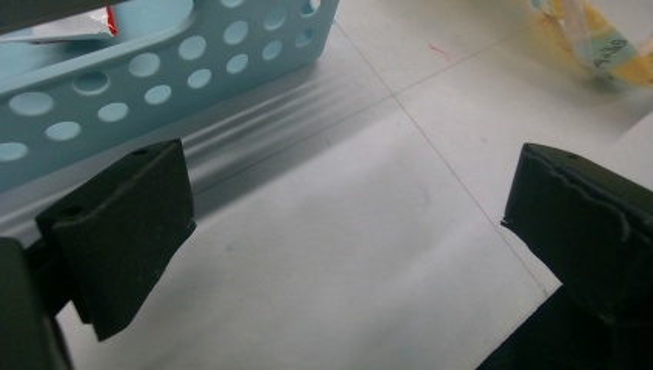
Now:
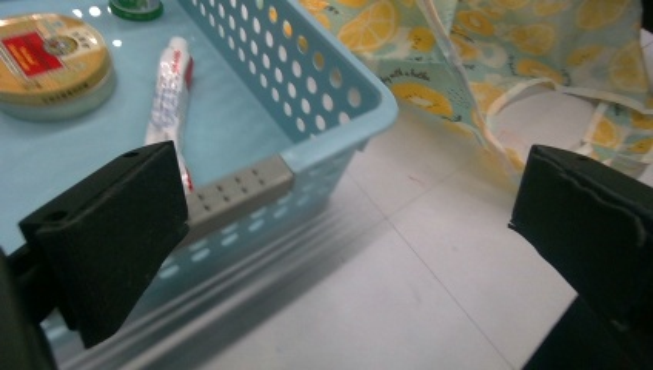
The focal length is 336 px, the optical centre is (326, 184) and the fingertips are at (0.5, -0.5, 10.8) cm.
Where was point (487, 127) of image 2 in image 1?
out of view
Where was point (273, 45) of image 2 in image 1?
out of view
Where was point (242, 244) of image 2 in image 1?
[187, 111]
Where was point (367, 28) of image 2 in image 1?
out of view
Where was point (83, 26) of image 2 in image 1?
out of view
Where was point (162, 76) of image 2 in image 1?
out of view
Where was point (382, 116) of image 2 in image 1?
out of view
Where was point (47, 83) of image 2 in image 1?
out of view
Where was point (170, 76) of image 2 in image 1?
out of view
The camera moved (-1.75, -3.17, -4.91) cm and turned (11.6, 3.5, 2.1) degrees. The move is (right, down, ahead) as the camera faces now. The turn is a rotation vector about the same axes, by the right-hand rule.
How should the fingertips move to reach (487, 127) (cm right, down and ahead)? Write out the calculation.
Match in image 1: out of view, so can't triangulate
Depth ≈ 22.5 cm
Right of the camera = (x - centre x) * depth / focal length = (487 - 326) * 22.5 / 336 = 10.8 cm
Down from the camera = (y - centre y) * depth / focal length = (127 - 184) * 22.5 / 336 = -3.8 cm
Offset = (right, down, depth) - fingertips = (10.8, -3.8, 22.5) - (0.5, -0.5, 10.8) = (10.3, -3.3, 11.7) cm
If I closed now, would that point be between the fingertips? no
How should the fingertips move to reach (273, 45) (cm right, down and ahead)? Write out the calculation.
Match in image 1: out of view, so can't triangulate
Depth ≈ 20.0 cm
Right of the camera = (x - centre x) * depth / focal length = (273 - 326) * 20.0 / 336 = -3.2 cm
Down from the camera = (y - centre y) * depth / focal length = (45 - 184) * 20.0 / 336 = -8.3 cm
Offset = (right, down, depth) - fingertips = (-3.2, -8.3, 20.0) - (0.5, -0.5, 10.8) = (-3.7, -7.8, 9.2) cm
If I closed now, would that point be between the fingertips? no
